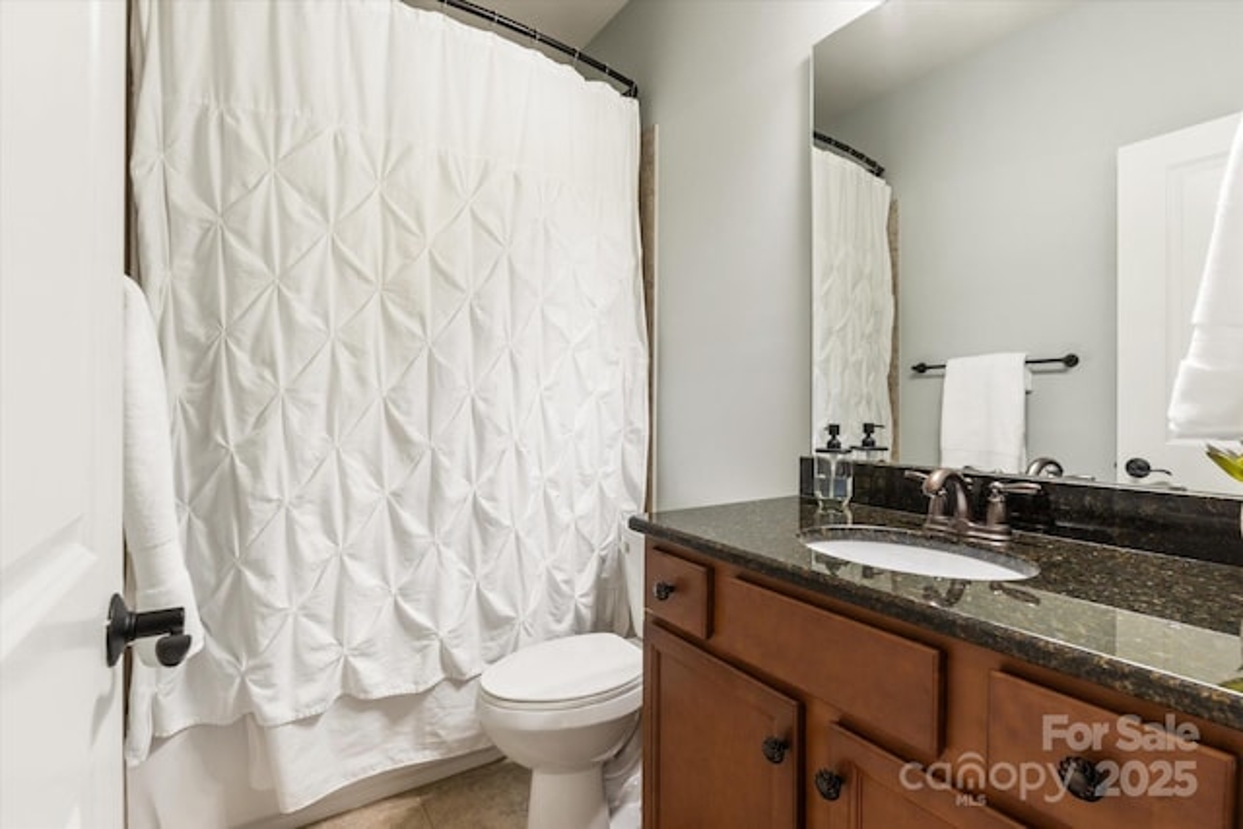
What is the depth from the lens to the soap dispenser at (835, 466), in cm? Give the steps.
Opposite edges: (833, 422), (833, 508)
Actual size across the line of sight: about 21.4 cm
Size in the image = 508 - 422 = 86 px
Focal length: about 590 px
Depth = focal length * actual size / size in the image = 590 * 21.4 / 86 = 146.8 cm
